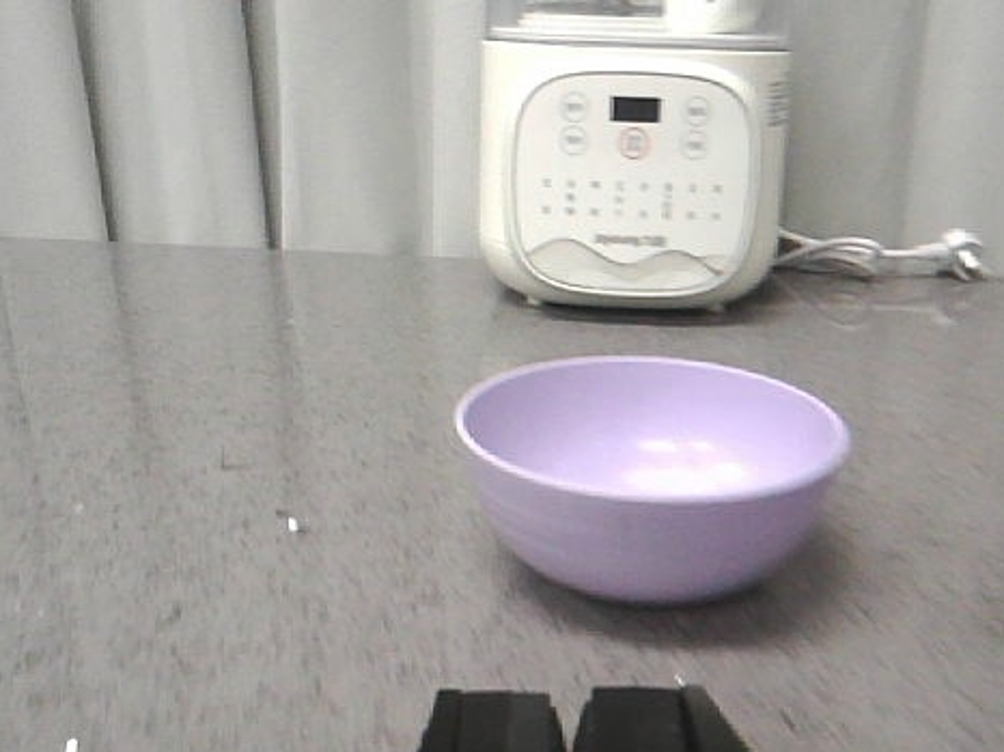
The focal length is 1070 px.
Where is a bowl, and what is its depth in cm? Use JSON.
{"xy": [643, 522], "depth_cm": 31.9}
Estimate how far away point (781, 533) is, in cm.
33.6
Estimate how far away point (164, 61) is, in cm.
83.3
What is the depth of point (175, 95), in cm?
84.0
